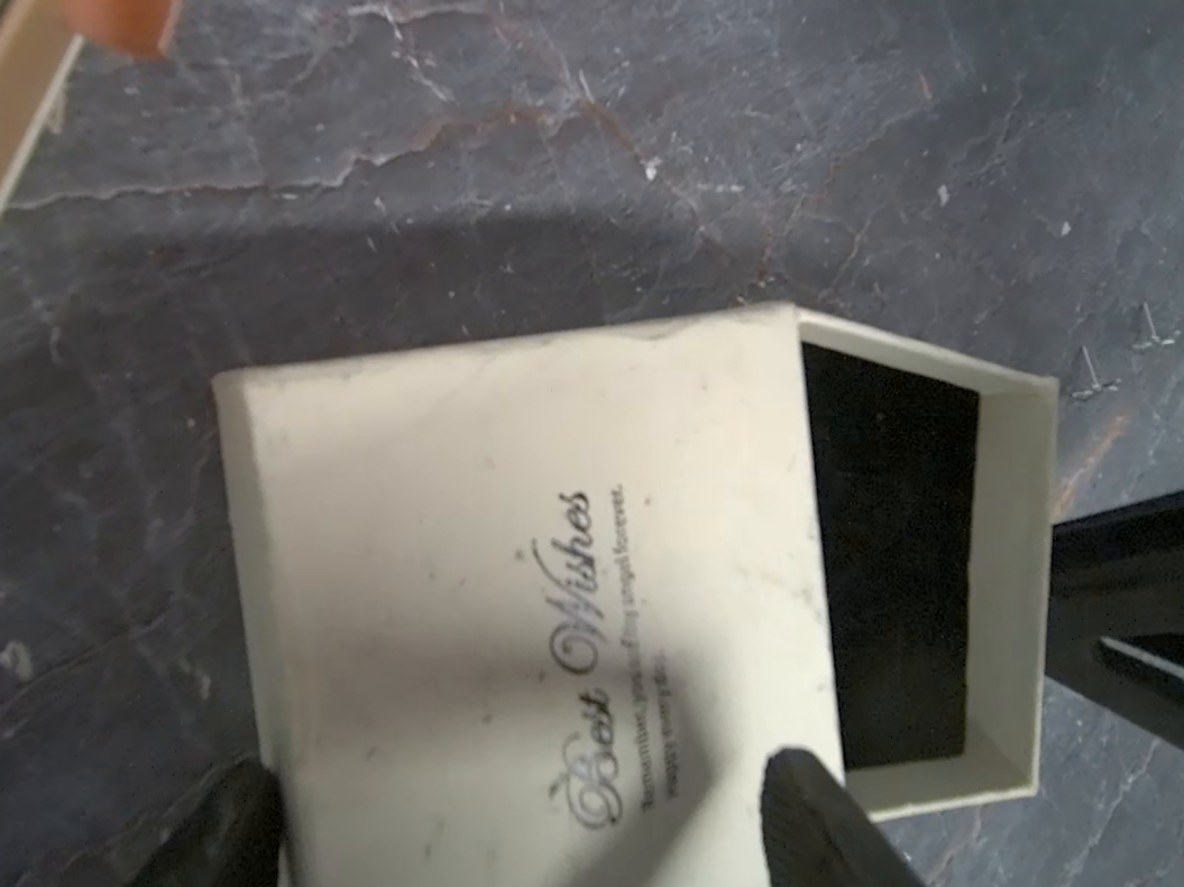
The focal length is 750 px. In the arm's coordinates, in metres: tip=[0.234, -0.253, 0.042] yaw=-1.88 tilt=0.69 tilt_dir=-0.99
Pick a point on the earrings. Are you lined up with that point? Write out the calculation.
Earrings: pixel (1092, 379)
Going straight down, the gripper lands at: (517, 804)
Error right in the image ≈ 0.198 m
Error up in the image ≈ 0.055 m
Image right, in the arm's axes = (cos(yaw), sin(yaw)) = (cos(-1.88), sin(-1.88)) = (-0.304, -0.953)
Image up, in the arm's axes = (-sin(yaw), cos(yaw)) = (0.953, -0.304)
Move = error right × image right + error up × image up = 0.198 × (-0.304, -0.953) + 0.055 × (0.953, -0.304) = (-0.008, -0.205) m
Goal = tip + move = (0.234, -0.253) + (-0.008, -0.205) = (0.226, -0.458) m
Length of the move = √((-0.008)² + (-0.205)²) = 0.205 m
Lined up (within 0.02 m)? 0.205 ≥ 0.02, so no
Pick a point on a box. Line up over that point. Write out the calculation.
Box: pixel (483, 589)
Going straight down, the gripper lands at: (517, 804)
Error right in the image ≈ -0.008 m
Error up in the image ≈ 0.027 m
Image right, in the arm's axes = (cos(yaw), sin(yaw)) = (cos(-1.88), sin(-1.88)) = (-0.304, -0.953)
Image up, in the arm's axes = (-sin(yaw), cos(yaw)) = (0.953, -0.304)
Move = error right × image right + error up × image up = -0.008 × (-0.304, -0.953) + 0.027 × (0.953, -0.304) = (0.028, -0.001) m
Goal = tip + move = (0.234, -0.253) + (0.028, -0.001) = (0.262, -0.254) m
Length of the move = √(0.028² + (-0.001)²) = 0.028 m
Already lined up (within 0.02 m)? 0.028 ≥ 0.02, so no
